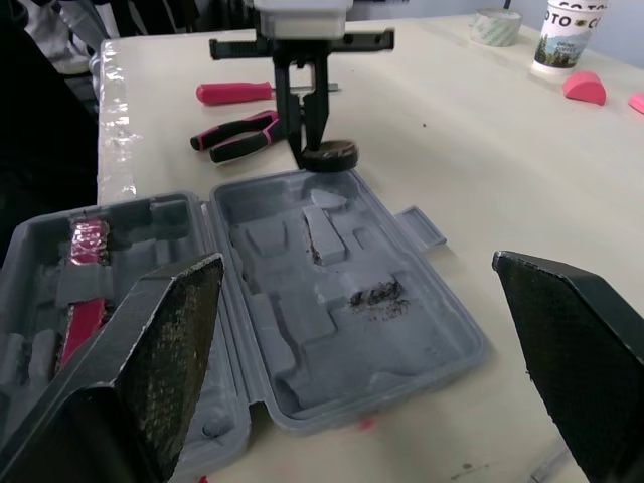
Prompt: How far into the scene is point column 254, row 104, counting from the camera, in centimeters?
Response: 46.6

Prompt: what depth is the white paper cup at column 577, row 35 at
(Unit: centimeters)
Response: 50.5

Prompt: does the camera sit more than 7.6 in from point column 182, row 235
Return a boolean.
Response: true

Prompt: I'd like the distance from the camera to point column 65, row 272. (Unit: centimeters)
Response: 24.2

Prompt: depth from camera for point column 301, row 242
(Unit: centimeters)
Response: 28.0

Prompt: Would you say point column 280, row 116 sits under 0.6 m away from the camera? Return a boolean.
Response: true

